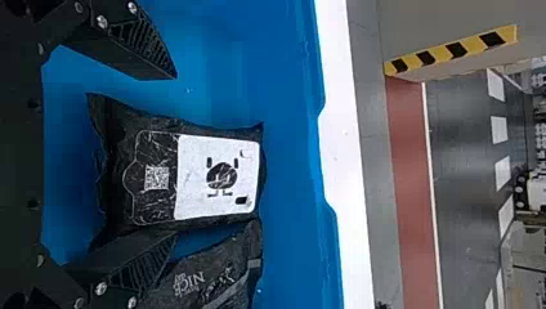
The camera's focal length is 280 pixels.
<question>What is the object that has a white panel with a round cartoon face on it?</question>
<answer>It is a shiny black plastic packet.</answer>
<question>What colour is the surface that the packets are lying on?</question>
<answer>The packets are lying on a bright blue surface.</answer>
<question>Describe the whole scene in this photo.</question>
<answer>A gripper with dark, ridged fingers reaches towards black plastic packets lying on a bright blue surface with a white edge. Beyond it is a grey floor with a red strip and white markings, along with a yellow-and-black striped barrier. The view appears to be turned on its side.</answer>
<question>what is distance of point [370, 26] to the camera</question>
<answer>2.08 meters.</answer>
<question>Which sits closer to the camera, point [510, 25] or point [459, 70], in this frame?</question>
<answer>Point [510, 25].</answer>
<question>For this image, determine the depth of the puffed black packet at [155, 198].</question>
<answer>0.18 meters.</answer>
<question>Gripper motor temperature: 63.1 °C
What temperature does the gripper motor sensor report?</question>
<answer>The gripper motor sensor reports 63.1 °C.</answer>
